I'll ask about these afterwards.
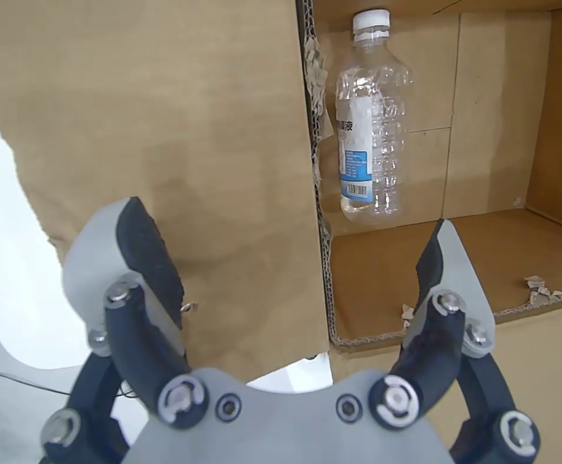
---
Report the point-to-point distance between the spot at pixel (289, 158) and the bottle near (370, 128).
Best guess: 13.0 cm.
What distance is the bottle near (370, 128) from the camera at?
Around 23.3 cm.
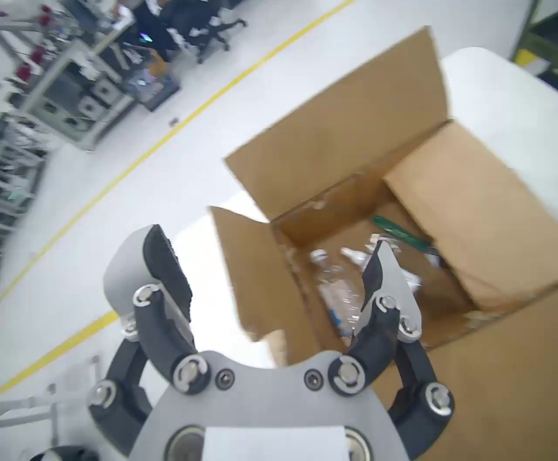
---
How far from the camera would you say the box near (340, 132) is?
The depth is 26.8 cm.
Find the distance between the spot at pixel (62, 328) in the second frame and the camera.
Depth: 174.2 cm.
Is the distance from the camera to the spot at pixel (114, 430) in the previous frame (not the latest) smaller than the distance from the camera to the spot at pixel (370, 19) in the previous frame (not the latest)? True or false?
true
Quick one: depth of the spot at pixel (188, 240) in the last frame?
Depth: 63.0 cm.
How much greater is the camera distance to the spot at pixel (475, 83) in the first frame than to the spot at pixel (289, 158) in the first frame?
That's about 13.7 cm.
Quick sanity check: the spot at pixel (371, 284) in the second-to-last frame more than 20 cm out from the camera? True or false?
true
